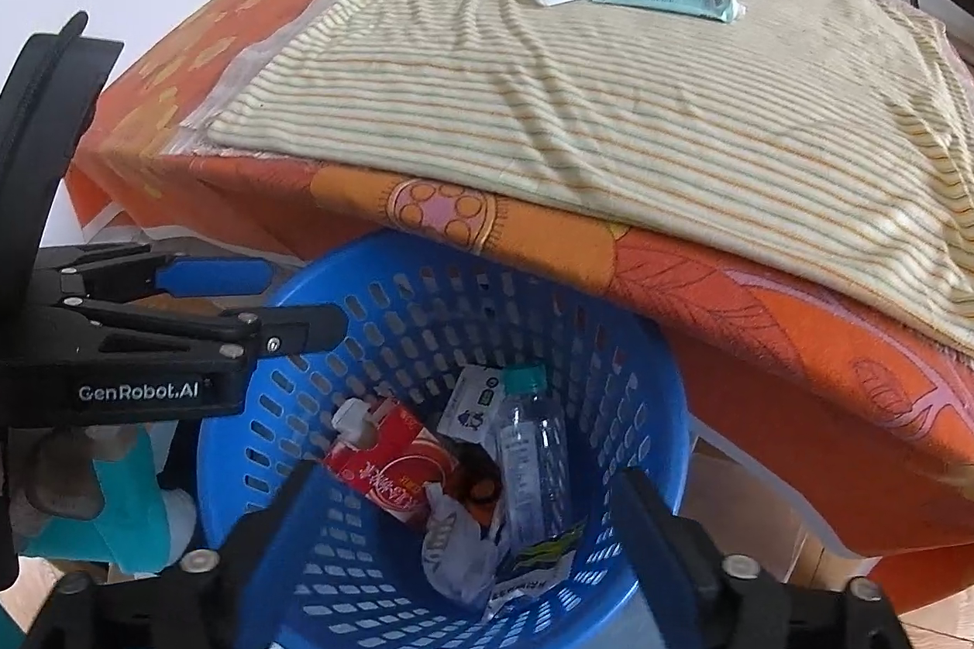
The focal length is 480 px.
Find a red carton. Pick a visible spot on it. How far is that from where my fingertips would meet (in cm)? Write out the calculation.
Where the fingertips would meet: at (469, 471), depth ≈ 12.9 cm
Red carton: at (403, 457), depth ≈ 37.4 cm
Ahead = object depth - fingertip depth = 37.4 - 12.9 = 24.5 cm
Right of the fingertips ≈ -5.1 cm
Down from the fingertips ≈ 5.8 cm
Distance = sqrt(ahead^2 + right^2 + down^2) = sqrt(24.5^2 + (-5.1)^2 + 5.8^2) = 25.7 cm
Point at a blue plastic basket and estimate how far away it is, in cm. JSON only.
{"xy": [428, 310], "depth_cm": 34.1}
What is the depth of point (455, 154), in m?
0.218
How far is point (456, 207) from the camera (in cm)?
20.6
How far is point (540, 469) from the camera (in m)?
0.367
